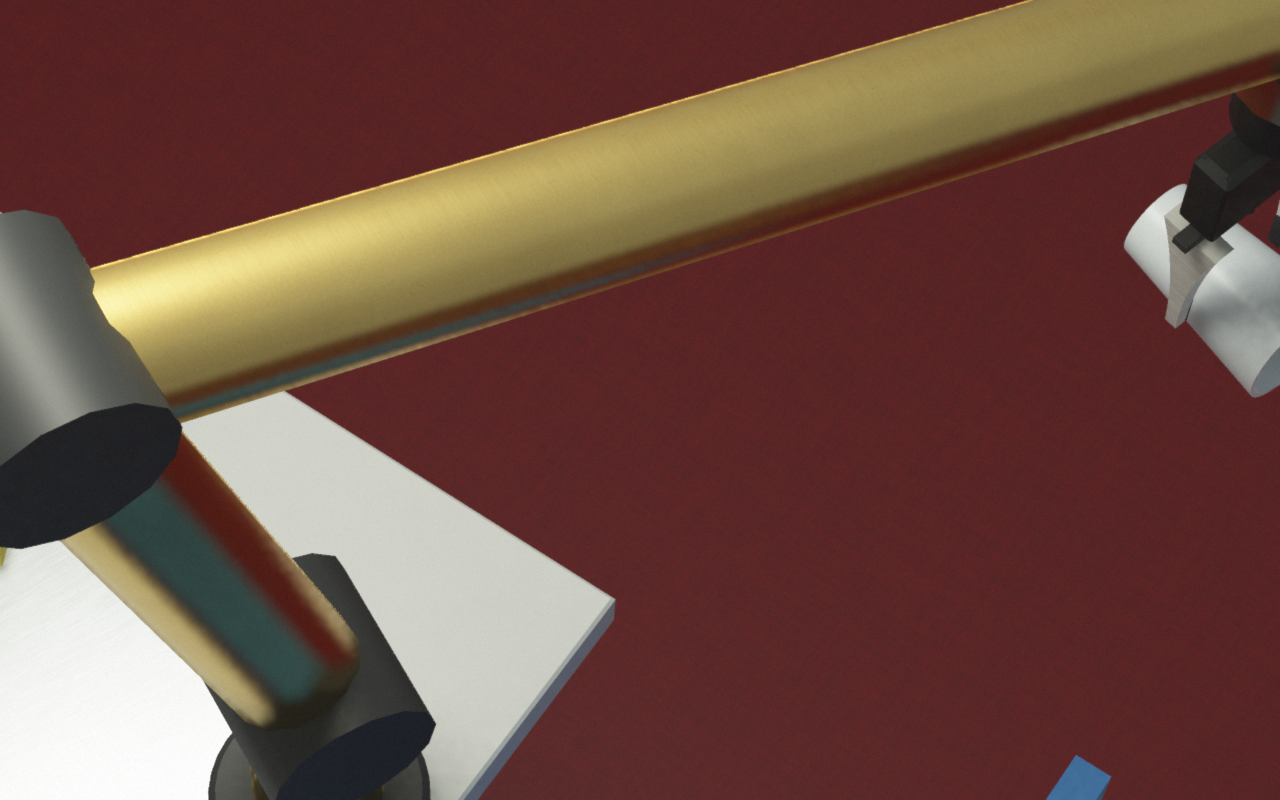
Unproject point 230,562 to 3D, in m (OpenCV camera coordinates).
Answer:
(-0.169, 0.067, 1.500)

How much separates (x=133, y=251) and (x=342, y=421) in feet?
0.769

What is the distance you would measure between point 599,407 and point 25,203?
507 millimetres

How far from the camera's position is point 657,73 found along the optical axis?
3073mm

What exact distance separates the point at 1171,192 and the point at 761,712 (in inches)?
37.75

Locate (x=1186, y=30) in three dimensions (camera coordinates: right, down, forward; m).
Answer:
(0.241, -0.163, 1.597)

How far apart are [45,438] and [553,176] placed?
25.0 centimetres

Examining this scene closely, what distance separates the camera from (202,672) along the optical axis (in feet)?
5.250

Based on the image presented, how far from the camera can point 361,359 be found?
1.406 meters

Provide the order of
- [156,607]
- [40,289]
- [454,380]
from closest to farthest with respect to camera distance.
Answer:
[40,289]
[156,607]
[454,380]

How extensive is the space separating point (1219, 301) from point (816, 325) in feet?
3.538

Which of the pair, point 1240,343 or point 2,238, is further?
point 1240,343

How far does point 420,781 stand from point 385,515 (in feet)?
0.570

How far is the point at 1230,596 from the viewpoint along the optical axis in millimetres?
2860

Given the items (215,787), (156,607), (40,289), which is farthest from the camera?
(215,787)

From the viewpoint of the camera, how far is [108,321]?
133.5 centimetres

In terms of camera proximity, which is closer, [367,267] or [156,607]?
[367,267]

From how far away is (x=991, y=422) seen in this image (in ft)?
9.597

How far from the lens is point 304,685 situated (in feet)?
5.355

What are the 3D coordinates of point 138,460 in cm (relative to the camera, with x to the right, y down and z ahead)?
(-18.6, 2.2, 134.5)

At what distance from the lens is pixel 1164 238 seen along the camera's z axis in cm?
191.3

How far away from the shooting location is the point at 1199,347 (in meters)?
2.967

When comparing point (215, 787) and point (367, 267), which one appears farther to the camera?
point (215, 787)
